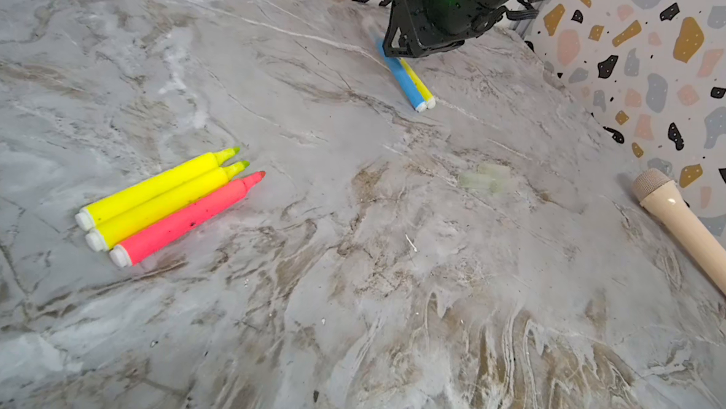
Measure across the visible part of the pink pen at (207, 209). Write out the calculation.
True size ≈ 11.5 cm
Endpoints: (115, 260), (262, 179)
Apparent size = √((262 − 115)² + (260 − 179)²) = 168 px
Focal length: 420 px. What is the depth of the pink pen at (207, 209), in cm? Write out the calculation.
Distance from the camera = focal length × true size ÷ apparent size = 420 × 11.5 ÷ 168 = 28.8 cm
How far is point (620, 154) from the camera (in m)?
0.669
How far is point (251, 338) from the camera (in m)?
0.267
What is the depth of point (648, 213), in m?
0.584
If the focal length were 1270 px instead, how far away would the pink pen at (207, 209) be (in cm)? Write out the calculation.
Distance from the camera = focal length × true size ÷ apparent size = 1270 × 11.5 ÷ 168 = 86.9 cm
